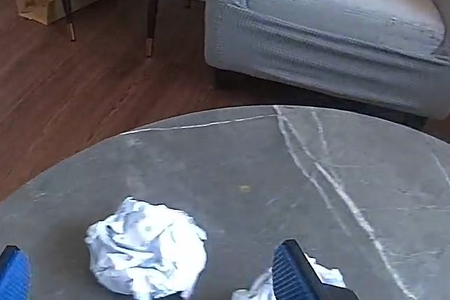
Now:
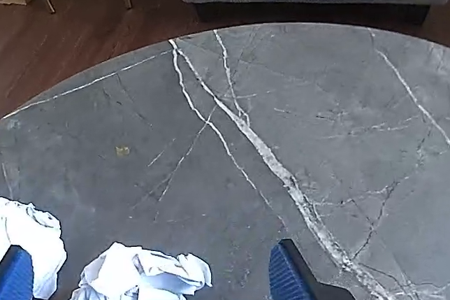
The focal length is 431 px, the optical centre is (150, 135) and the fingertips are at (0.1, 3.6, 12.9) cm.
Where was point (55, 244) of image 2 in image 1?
[201, 253]
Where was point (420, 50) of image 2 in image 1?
out of view
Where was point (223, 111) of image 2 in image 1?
[323, 174]
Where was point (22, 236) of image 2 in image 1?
[184, 241]
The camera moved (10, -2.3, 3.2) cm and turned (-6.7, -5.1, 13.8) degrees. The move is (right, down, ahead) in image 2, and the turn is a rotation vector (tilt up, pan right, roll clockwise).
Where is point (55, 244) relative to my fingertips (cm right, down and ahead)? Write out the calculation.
Same point in image 1: (201, 253)
Lens distortion: small
Without the rotation = (201, 253) rotated by (6.7, 5.1, -13.8) degrees = (259, 182)
Shift in x = 259 - 55 = 204 px
Pixels from centre = 259 - 150 = 109 px
Depth = (focal length * move right - pixels from centre * move ahead) / shift = (431 * 10 - 109 * 3.2) / 204 = (4310 - 348.8) / 204 = 3961.2 / 204 = 19.4 cm
Right of the camera: about -4.4 cm
Down from the camera: about 5.1 cm
Offset = (right, down, depth) - fingertips = (-4.4, 5.1, 19.4) - (0.1, 3.6, 12.9) = (-4.5, 1.5, 6.5) cm
Would closing now pinch that exact spot? no
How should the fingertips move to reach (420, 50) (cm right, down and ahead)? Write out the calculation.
Same point in image 1: out of view, so can't triangulate
Depth by eye: about 22.0 cm
Right of the camera: about 16.4 cm
Down from the camera: about -5.2 cm
Offset = (right, down, depth) - fingertips = (16.4, -5.2, 22.0) - (0.1, 3.6, 12.9) = (16.3, -8.8, 9.1) cm
Would closing now pinch that exact spot? no
